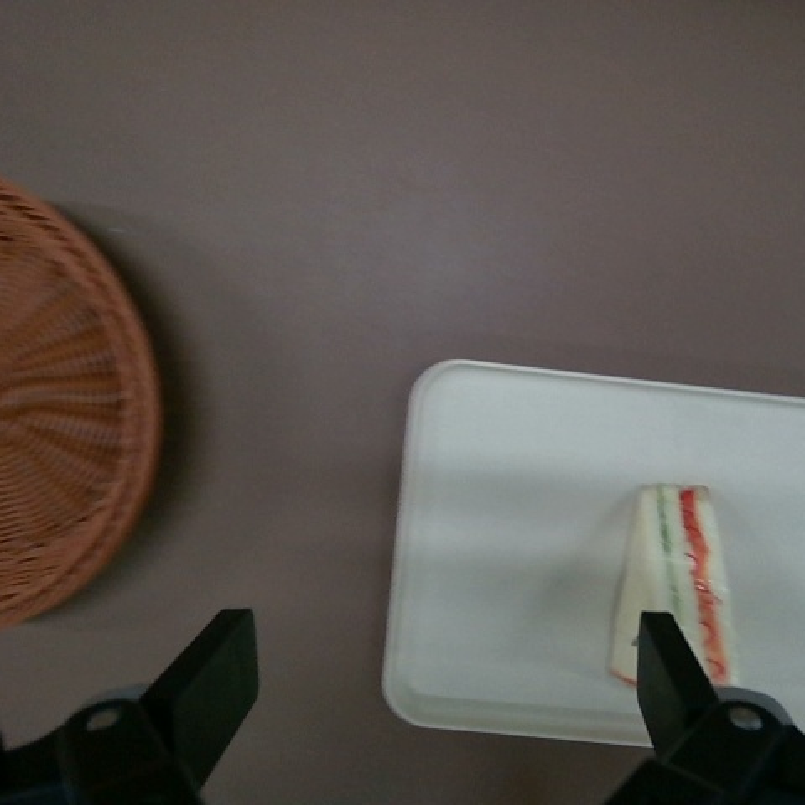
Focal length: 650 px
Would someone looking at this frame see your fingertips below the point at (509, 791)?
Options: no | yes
no

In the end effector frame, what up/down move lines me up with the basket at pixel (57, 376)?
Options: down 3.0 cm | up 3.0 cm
up 3.0 cm

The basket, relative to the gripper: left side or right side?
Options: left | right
left

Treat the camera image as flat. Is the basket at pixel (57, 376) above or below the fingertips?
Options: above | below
above

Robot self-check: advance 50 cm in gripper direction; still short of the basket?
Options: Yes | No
No

